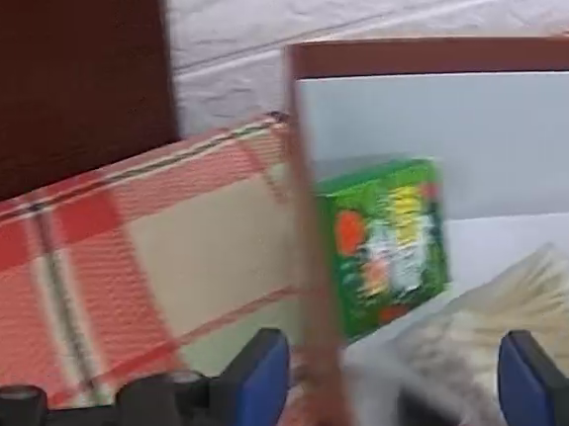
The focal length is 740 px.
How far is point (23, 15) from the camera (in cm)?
32.8
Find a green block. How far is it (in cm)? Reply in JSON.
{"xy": [381, 222], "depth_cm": 29.6}
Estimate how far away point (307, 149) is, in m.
0.247
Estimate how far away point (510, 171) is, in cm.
35.5
